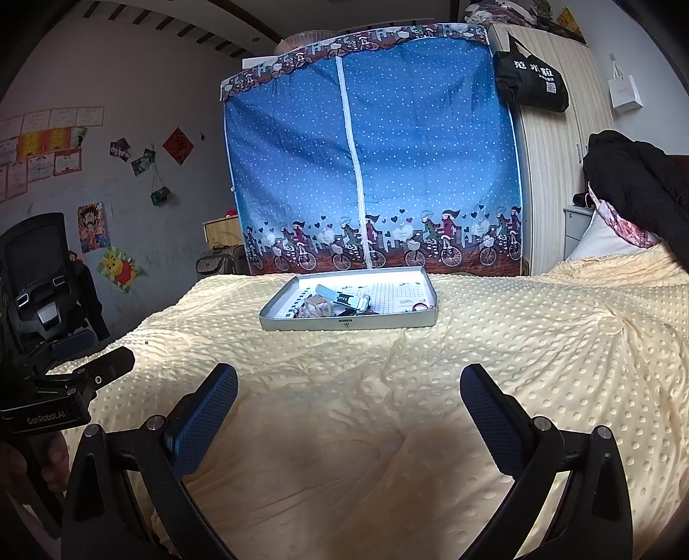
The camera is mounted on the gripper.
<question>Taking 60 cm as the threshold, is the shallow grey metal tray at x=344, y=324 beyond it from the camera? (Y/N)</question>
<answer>N</answer>
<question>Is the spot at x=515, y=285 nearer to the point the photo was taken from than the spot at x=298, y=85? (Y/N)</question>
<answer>Y</answer>
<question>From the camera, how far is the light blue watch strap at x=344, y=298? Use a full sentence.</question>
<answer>Looking through the camera, the light blue watch strap at x=344, y=298 is about 51.3 cm away.</answer>
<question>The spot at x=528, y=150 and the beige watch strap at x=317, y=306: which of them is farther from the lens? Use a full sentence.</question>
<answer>Out of the spot at x=528, y=150 and the beige watch strap at x=317, y=306, the one further from the camera is the spot at x=528, y=150.</answer>
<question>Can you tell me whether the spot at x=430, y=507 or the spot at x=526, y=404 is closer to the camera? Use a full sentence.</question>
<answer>Comparing the spot at x=430, y=507 with the spot at x=526, y=404, the nearer to the camera is the spot at x=430, y=507.</answer>
